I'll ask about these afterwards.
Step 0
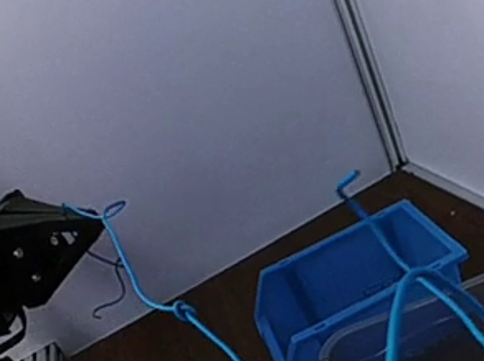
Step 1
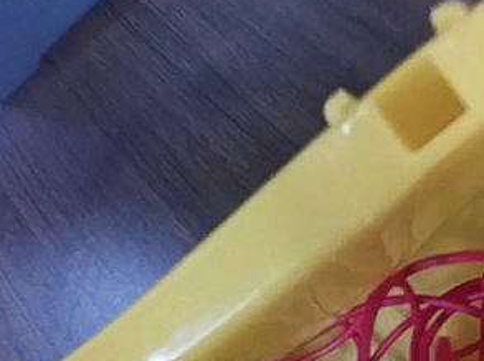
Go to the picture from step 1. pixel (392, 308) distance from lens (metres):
0.115
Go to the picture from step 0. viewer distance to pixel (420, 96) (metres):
0.867
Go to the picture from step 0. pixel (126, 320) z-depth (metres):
0.962
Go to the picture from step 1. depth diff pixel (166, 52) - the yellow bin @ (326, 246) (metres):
0.107
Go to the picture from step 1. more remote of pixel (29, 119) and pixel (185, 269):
pixel (29, 119)
